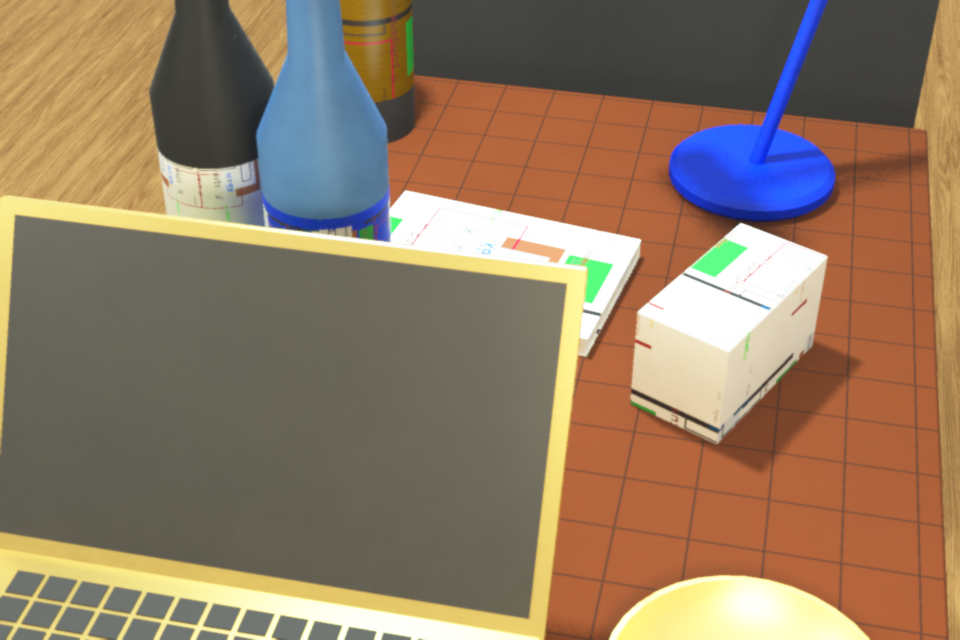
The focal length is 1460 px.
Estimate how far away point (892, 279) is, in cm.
105.9
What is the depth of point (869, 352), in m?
0.990
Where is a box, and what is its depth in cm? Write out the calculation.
Pixel: (726, 331)
Opposite edges: (646, 410), (803, 248)
Apparent size = sqrt((803 - 646)^2 + (410 - 248)^2) = 226 px
Actual size: about 14.9 cm
Distance from the camera = focal length * actual size / apparent size = 1460 * 14.9 / 226 = 96.3 cm
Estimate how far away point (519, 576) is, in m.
0.770
